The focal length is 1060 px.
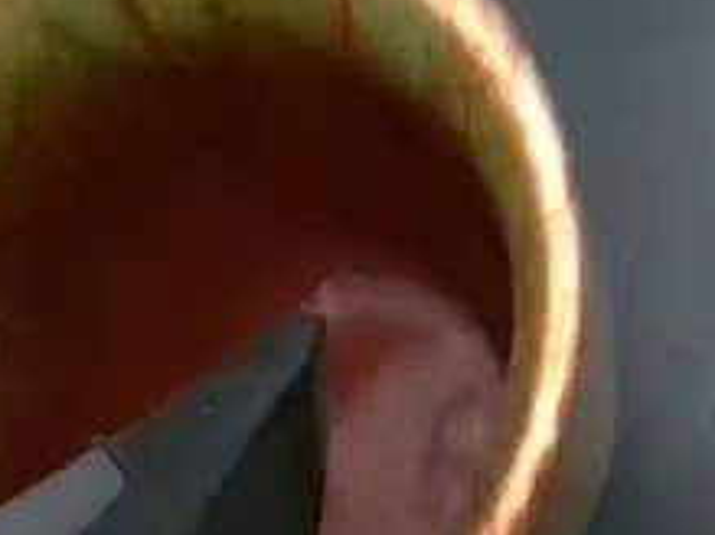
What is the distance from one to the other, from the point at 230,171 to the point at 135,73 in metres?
0.028

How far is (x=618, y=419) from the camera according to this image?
0.658ft

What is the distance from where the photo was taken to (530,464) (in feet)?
0.299

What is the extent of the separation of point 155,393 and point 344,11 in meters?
0.085

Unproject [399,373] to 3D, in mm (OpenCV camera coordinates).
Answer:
(8, 20, 201)

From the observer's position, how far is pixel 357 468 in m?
0.201

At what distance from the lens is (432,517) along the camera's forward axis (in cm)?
19.5

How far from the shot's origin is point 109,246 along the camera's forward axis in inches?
6.70

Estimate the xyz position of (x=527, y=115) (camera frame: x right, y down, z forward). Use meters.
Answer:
(0.016, -0.015, 0.100)

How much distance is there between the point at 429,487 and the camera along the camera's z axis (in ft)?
0.643

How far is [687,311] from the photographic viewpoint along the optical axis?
0.202 metres

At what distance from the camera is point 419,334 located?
0.660 feet

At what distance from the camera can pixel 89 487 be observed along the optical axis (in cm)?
7.0

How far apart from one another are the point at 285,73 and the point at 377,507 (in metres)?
0.089

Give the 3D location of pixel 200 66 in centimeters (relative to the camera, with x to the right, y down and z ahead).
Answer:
(-2.2, -2.8, 14.8)

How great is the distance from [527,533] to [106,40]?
0.087 meters
